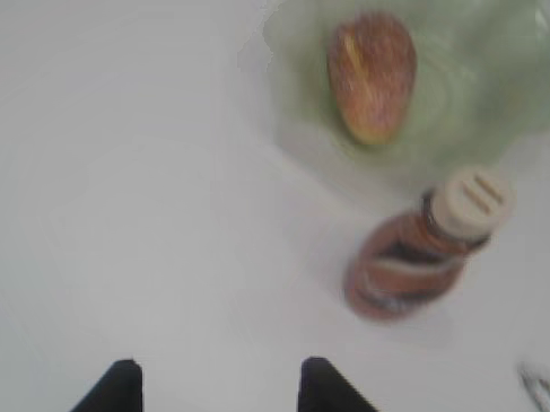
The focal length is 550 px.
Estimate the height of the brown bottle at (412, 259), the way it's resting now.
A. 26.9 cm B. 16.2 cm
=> B.
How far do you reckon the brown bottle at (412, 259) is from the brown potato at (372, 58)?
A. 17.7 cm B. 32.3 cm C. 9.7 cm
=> A.
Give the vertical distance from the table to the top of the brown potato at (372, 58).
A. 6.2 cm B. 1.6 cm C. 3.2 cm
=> A.
